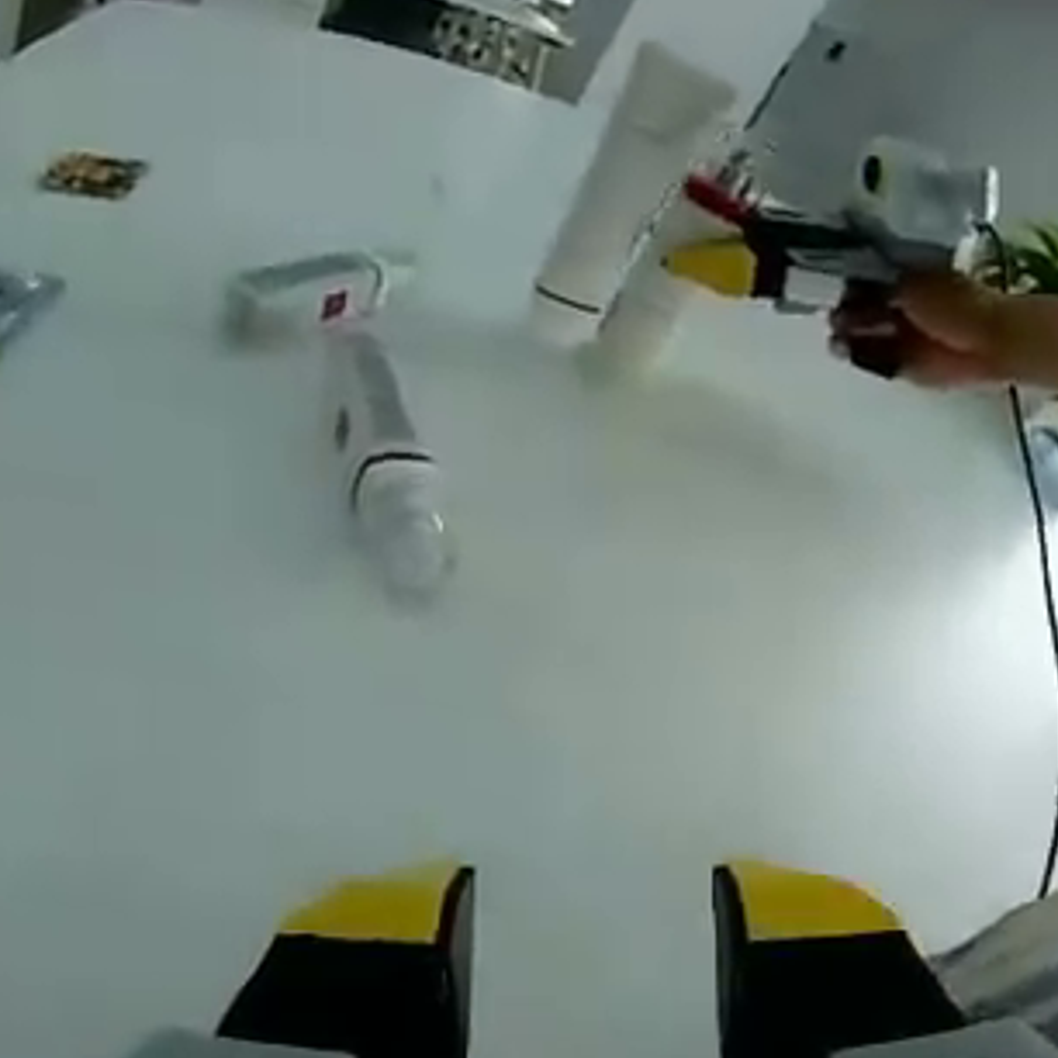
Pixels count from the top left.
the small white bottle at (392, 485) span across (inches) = 1.3
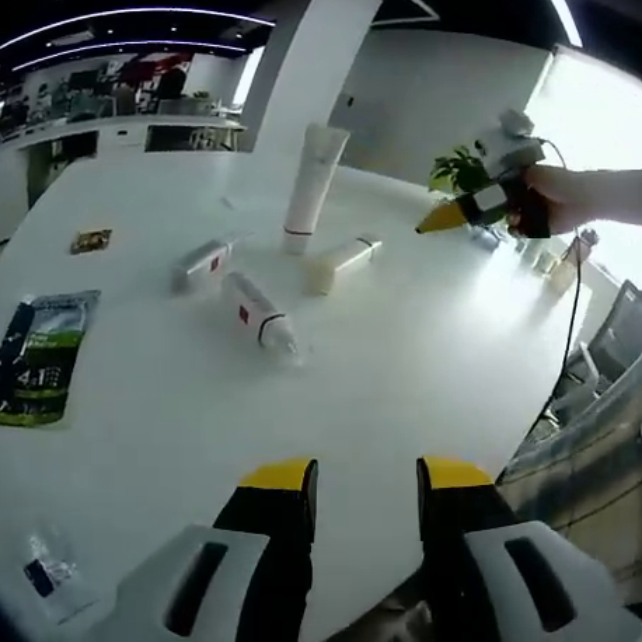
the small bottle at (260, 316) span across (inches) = 1.3
